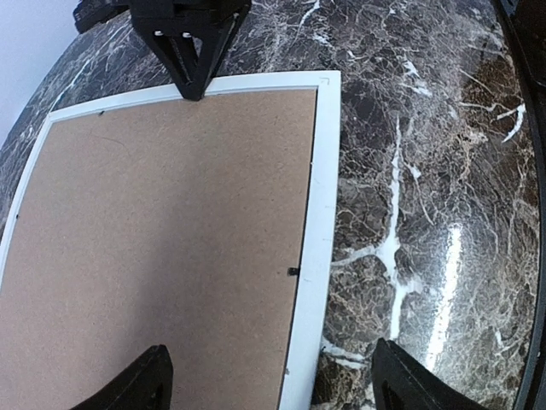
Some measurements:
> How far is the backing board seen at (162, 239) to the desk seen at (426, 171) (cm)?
18.9 centimeters
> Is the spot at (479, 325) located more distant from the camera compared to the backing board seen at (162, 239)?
no
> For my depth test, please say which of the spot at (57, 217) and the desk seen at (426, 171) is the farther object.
the spot at (57, 217)
